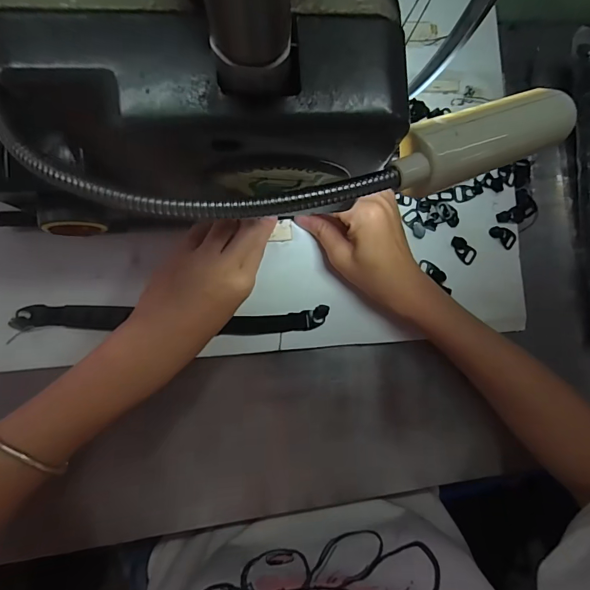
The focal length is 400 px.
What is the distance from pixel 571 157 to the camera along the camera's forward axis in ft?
1.122

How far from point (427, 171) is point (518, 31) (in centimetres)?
35.1

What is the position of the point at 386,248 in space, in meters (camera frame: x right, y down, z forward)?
(0.069, -0.035, 0.287)

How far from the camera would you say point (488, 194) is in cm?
33.8

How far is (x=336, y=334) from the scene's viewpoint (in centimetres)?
33.3

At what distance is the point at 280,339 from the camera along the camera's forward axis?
33.1 centimetres

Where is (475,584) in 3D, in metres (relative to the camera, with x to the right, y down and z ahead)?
(0.128, 0.202, 0.274)

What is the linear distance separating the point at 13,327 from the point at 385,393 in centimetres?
29.0

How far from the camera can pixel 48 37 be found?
108 mm

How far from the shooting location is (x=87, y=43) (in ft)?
0.367

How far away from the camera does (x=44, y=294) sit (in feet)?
1.083

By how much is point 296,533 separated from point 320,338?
19.0 centimetres

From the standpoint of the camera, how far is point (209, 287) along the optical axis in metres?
0.276

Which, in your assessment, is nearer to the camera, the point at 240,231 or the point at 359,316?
the point at 240,231

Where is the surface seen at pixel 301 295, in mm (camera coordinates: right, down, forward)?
(8, 0, 332)

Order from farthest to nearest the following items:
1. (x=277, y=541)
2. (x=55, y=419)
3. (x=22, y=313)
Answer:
1. (x=277, y=541)
2. (x=22, y=313)
3. (x=55, y=419)

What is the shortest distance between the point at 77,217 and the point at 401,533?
1.099ft

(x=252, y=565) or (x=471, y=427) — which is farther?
(x=471, y=427)

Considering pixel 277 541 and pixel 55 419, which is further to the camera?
pixel 277 541

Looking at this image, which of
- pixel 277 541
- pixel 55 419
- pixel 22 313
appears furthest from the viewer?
pixel 277 541

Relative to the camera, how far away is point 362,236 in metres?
0.284

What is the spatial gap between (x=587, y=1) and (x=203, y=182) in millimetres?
473

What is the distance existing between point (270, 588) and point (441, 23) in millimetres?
484
